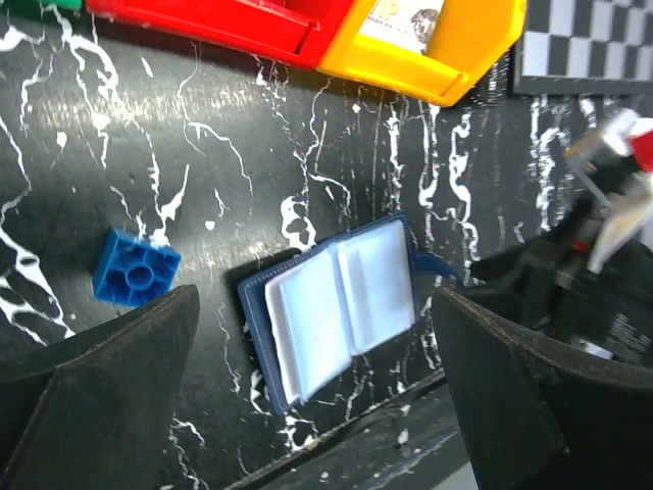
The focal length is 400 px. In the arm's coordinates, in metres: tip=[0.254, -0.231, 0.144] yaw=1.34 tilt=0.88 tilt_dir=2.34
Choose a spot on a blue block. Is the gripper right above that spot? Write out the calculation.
Blue block: at (135, 273)
Going straight down, the gripper lands at: (205, 248)
Error right in the image ≈ -0.048 m
Error up in the image ≈ -0.003 m
Image right, in the arm's axes = (cos(yaw), sin(yaw)) = (cos(1.34), sin(1.34)) = (0.229, 0.973)
Image up, in the arm's axes = (-sin(yaw), cos(yaw)) = (-0.973, 0.229)
Move = error right × image right + error up × image up = -0.048 × (0.229, 0.973) + (-0.003) × (-0.973, 0.229) = (-0.008, -0.047) m
Target = tip + move = (0.254, -0.231) + (-0.008, -0.047) = (0.246, -0.278) m
Distance to move = √((-0.008)² + (-0.047)²) = 0.048 m
Lined up (within 0.02 m)? 0.048 ≥ 0.02, so no
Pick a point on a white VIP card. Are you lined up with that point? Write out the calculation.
White VIP card: at (402, 22)
Going straight down, the gripper lands at: (205, 248)
Error right in the image ≈ 0.137 m
Error up in the image ≈ 0.153 m
Image right, in the arm's axes = (cos(yaw), sin(yaw)) = (cos(1.34), sin(1.34)) = (0.229, 0.973)
Image up, in the arm's axes = (-sin(yaw), cos(yaw)) = (-0.973, 0.229)
Move = error right × image right + error up × image up = 0.137 × (0.229, 0.973) + 0.153 × (-0.973, 0.229) = (-0.117, 0.168) m
Target = tip + move = (0.254, -0.231) + (-0.117, 0.168) = (0.137, -0.063) m
Distance to move = √((-0.117)² + 0.168²) = 0.205 m
Lined up (within 0.02 m)? 0.205 ≥ 0.02, so no
